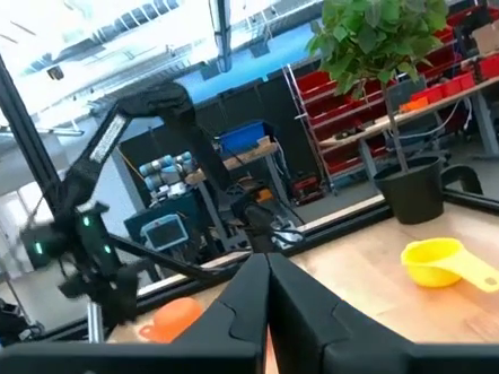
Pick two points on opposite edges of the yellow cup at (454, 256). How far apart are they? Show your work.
Actual span ≈ 5.3 cm
Endpoints: (453, 282), (456, 239)
Apparent span = √((456 - 453)² + (282 - 239)²) = 43 px
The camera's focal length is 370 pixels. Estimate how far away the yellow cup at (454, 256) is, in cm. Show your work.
Depth = focal length · actual span / apparent span = 370 · 5.3 / 43 = 45.6 cm
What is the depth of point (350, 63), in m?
0.579
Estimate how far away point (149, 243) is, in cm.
272.3
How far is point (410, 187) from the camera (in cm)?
62.2
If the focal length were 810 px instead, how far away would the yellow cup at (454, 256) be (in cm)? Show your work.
Depth = focal length · actual span / apparent span = 810 · 5.3 / 43 = 99.8 cm
